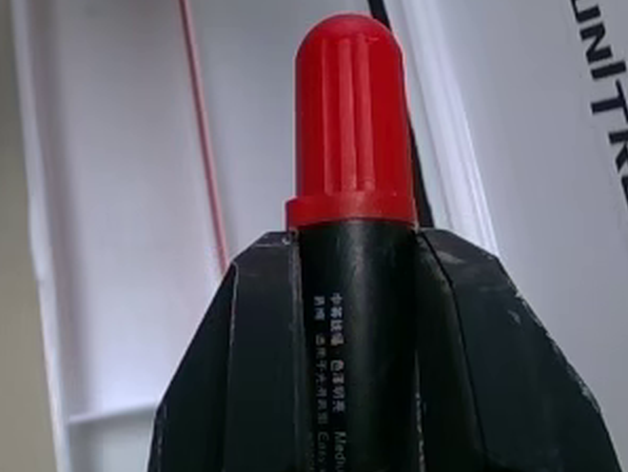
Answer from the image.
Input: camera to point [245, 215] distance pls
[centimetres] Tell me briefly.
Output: About 18.4 centimetres.
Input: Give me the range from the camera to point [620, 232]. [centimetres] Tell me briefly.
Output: Around 15.1 centimetres.
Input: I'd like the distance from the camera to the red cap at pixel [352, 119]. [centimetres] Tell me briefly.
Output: Estimated at 12.4 centimetres.
